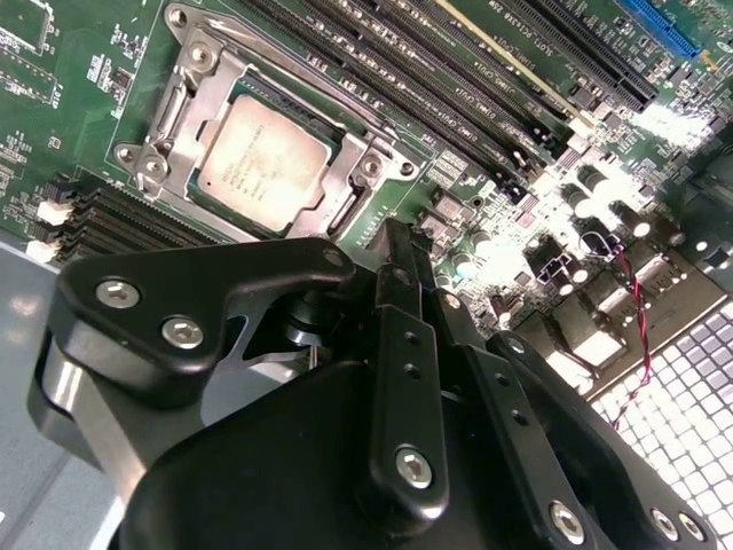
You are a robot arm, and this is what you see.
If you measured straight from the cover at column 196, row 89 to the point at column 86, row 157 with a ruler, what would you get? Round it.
The actual distance between the cover at column 196, row 89 and the point at column 86, row 157 is close to 0.06 metres.

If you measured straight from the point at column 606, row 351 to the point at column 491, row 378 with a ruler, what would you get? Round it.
The actual distance between the point at column 606, row 351 and the point at column 491, row 378 is close to 0.12 metres.

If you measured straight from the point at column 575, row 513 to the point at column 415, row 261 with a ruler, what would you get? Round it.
The actual distance between the point at column 575, row 513 and the point at column 415, row 261 is close to 0.09 metres.

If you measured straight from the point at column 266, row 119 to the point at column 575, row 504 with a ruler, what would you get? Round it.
The actual distance between the point at column 266, row 119 and the point at column 575, row 504 is close to 0.14 metres.

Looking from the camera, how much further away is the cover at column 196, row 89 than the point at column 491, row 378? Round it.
Behind the point at column 491, row 378, at a greater camera distance, sits the cover at column 196, row 89, by 0.07 metres.

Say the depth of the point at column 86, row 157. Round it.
The camera's distance to the point at column 86, row 157 comes out to 0.18 metres.

